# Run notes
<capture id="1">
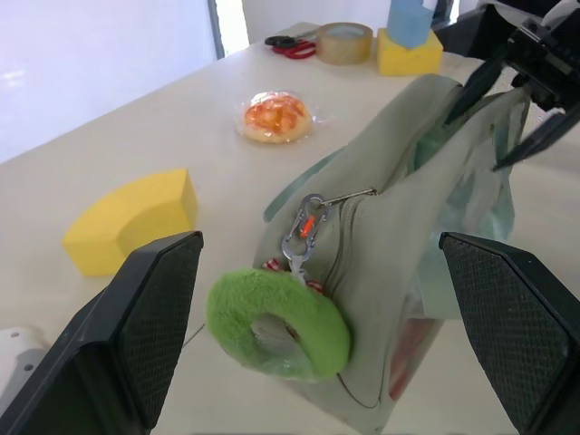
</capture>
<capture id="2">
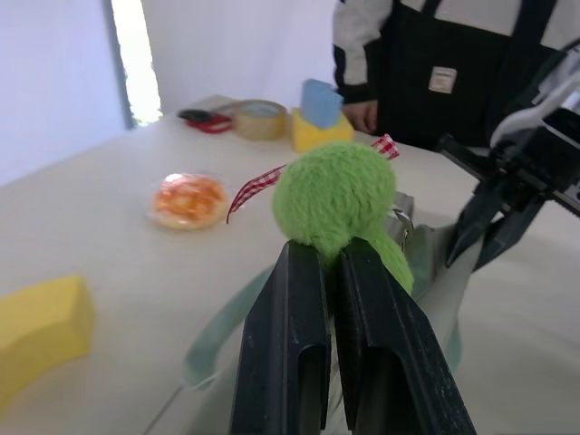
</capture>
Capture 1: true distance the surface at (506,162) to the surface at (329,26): 0.618 m
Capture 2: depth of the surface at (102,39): 0.867 m
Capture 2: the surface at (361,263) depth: 0.077 m
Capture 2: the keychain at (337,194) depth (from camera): 0.089 m
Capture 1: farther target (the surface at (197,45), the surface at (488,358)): the surface at (197,45)
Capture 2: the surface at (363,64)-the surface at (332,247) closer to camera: the surface at (332,247)
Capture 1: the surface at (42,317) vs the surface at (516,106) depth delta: 0.100 m
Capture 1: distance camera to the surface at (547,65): 0.205 m
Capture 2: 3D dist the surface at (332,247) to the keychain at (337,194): 0.013 m
